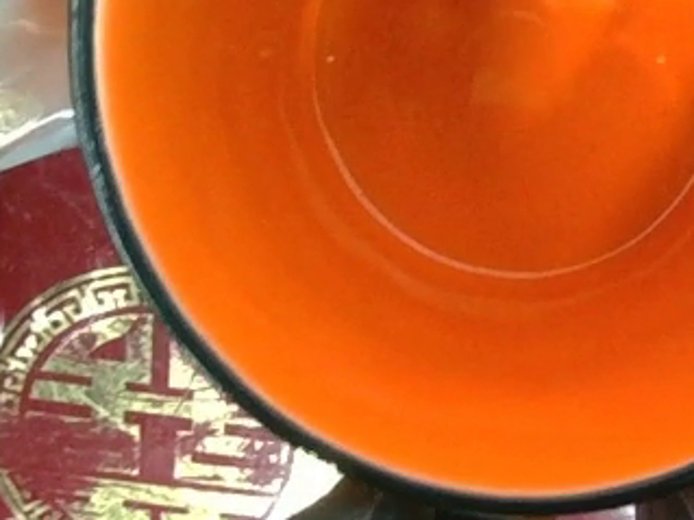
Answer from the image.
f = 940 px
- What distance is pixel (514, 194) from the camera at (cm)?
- 13.0 cm.
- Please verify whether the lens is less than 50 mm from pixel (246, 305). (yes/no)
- No.
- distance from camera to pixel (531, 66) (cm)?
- 12.8 cm.
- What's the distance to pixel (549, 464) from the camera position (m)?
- 0.098 m.
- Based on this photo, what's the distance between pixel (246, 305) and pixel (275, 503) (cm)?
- 10.3 cm.
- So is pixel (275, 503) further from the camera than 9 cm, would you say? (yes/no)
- Yes.
